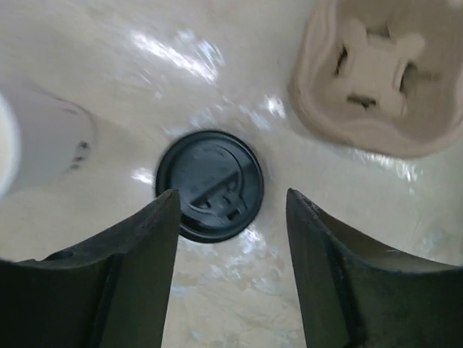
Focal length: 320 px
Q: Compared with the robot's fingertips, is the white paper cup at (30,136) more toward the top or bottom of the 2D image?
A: Top.
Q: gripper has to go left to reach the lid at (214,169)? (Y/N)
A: Y.
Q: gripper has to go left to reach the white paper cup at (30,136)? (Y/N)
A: Y.
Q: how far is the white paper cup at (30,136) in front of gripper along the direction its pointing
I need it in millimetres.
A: 47 mm.
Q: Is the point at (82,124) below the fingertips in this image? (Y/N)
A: N.
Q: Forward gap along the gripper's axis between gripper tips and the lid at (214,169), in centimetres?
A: 8.4 cm.
